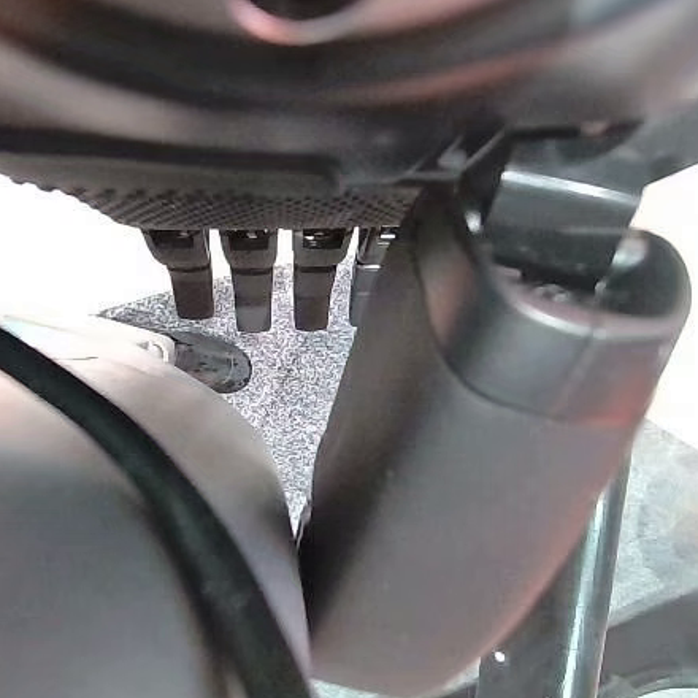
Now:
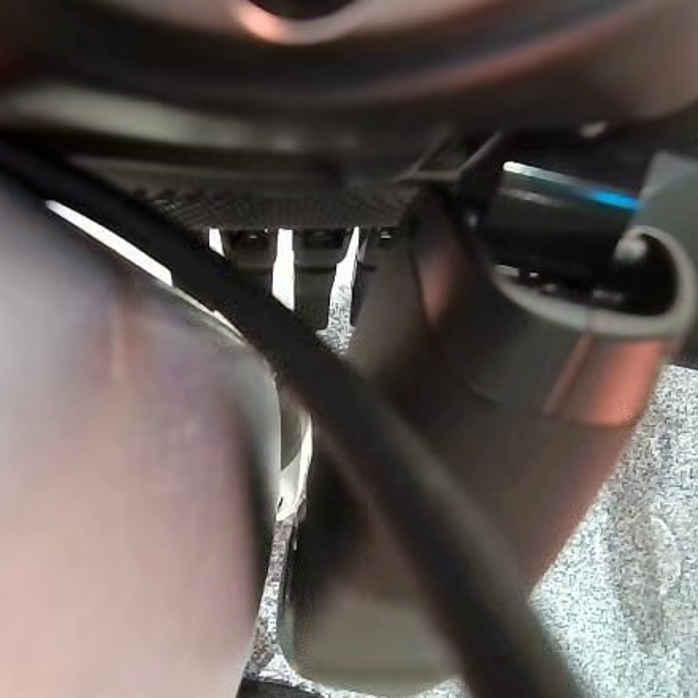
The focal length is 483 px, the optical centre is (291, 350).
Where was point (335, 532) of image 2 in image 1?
on the gripper
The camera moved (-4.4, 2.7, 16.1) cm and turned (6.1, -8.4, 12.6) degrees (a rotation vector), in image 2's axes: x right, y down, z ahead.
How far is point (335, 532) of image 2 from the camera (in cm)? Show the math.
Same point in image 1: it moves with the camera, so can't triangulate
Depth by eye ≈ 7.5 cm
